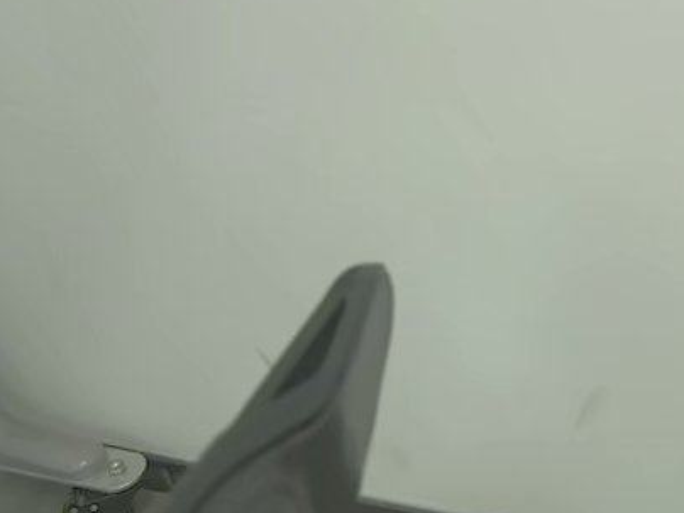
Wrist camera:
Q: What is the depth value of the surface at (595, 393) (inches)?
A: 22.2 inches
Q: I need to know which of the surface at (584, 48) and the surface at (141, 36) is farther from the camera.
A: the surface at (141, 36)
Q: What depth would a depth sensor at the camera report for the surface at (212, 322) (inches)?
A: 27.7 inches
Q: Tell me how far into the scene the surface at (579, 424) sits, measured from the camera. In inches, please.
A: 22.9 inches
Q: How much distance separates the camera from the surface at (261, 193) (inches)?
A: 23.9 inches
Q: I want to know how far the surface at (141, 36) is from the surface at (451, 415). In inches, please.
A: 13.5 inches
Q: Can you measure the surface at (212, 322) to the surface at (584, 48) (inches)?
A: 15.2 inches
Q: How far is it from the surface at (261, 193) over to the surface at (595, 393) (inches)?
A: 10.7 inches
